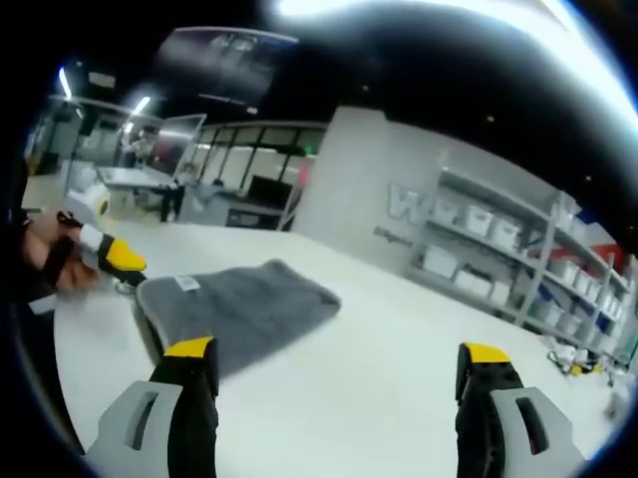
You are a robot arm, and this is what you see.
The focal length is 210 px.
Operator: Say the depth of the surface at <167, 226>.
Robot: 517 millimetres
Operator: From the viewpoint of this shot, is the surface at <345, 308> under 300 millimetres away?
Robot: no
Operator: Compared to the surface at <410, 415>, how much farther from the lens is the surface at <193, 172>?
Robot: 2970 millimetres
